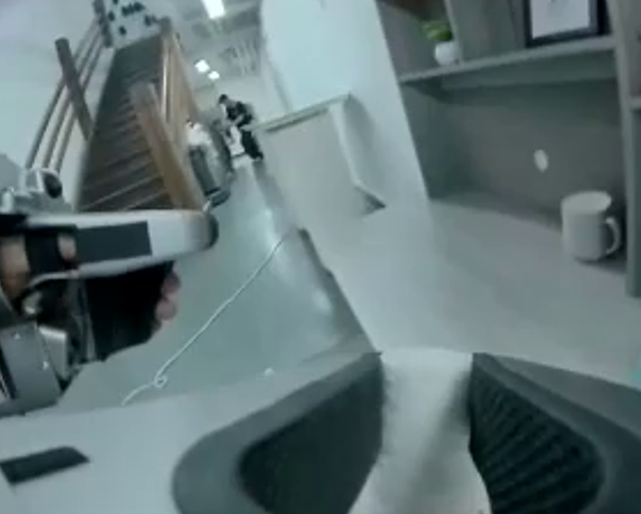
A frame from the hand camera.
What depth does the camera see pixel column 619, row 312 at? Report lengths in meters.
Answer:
0.354 m
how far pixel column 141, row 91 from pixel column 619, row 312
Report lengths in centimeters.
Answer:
294.0 cm
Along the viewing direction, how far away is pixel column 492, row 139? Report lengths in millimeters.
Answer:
710 mm
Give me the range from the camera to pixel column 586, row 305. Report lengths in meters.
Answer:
0.394 m
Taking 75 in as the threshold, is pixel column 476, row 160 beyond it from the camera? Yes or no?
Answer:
no
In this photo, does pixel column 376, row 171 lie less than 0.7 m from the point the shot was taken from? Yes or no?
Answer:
no
